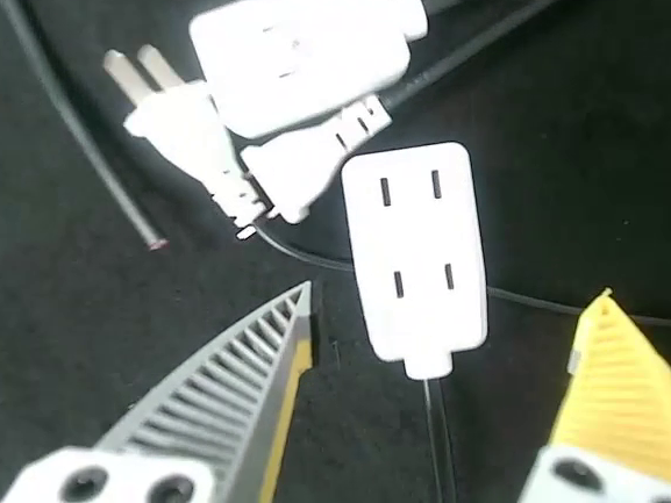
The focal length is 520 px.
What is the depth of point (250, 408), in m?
0.090
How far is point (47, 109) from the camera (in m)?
0.162
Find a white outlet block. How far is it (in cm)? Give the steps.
Location: (416, 250)
Edge pixels: (403, 149), (433, 378)
Span in the image = √((433 − 403)² + (378 − 149)²) = 231 px
Real span ≈ 5.5 cm
Depth = focal length × real span ÷ span in the image = 520 × 5.5 ÷ 231 = 12.4 cm
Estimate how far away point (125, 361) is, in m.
0.163
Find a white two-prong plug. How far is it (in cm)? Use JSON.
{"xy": [176, 120], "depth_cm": 14.0}
